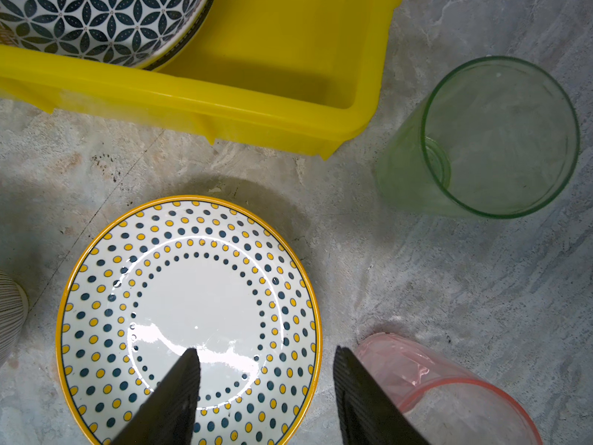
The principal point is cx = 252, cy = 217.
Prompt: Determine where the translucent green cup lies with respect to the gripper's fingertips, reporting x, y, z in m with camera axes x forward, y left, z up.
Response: (0.073, -0.145, 0.121)

